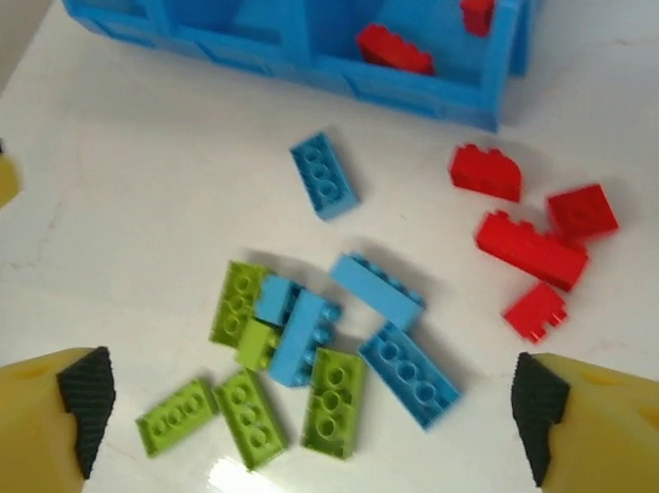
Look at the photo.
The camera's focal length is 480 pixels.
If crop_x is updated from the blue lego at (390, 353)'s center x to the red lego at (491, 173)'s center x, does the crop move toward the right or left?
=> right
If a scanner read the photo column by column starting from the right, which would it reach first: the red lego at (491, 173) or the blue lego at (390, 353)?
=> the red lego
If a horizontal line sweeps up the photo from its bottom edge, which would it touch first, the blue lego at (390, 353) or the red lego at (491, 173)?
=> the blue lego
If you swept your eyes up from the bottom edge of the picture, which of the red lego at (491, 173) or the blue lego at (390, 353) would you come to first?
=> the blue lego
